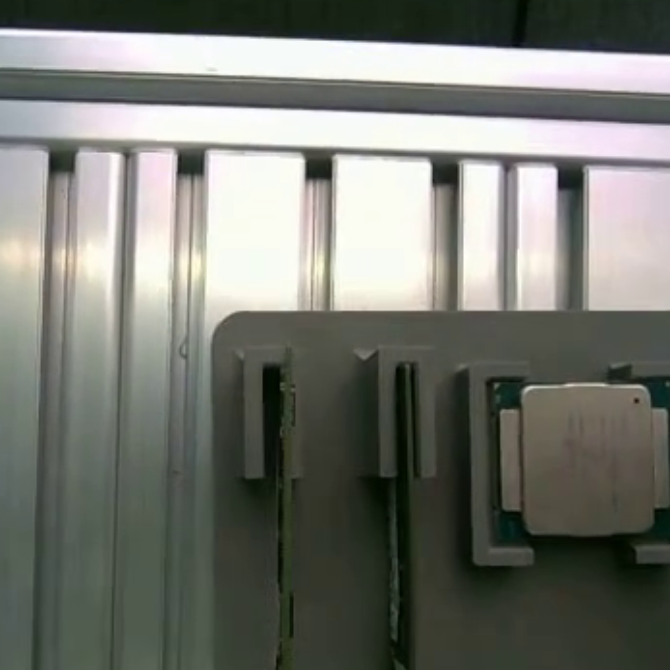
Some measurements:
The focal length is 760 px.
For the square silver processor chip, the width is 38 millimeters.
